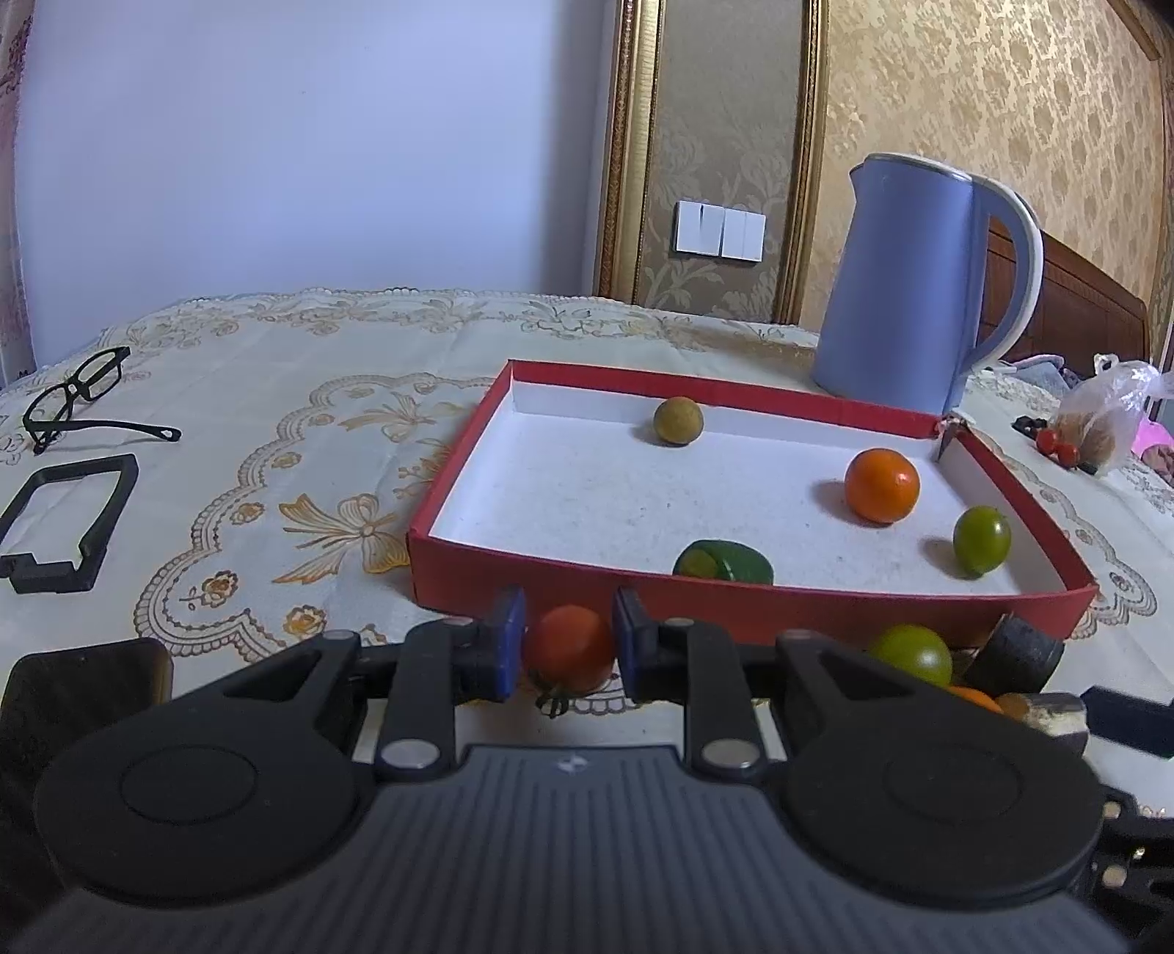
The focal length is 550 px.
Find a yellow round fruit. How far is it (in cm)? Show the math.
Location: (679, 422)
Edge pixels: (653, 421), (703, 421)
Size in pixels = 703 - 653 = 50 px
Actual size ≈ 2.9 cm
Distance from the camera = focal length × actual size / size in pixels = 550 × 2.9 / 50 = 31.9 cm
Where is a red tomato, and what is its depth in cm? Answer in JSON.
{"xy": [569, 647], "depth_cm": 12.3}
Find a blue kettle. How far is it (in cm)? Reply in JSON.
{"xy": [899, 332], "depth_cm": 38.9}
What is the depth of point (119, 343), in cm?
45.3
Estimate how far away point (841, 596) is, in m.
0.167
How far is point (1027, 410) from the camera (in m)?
0.512
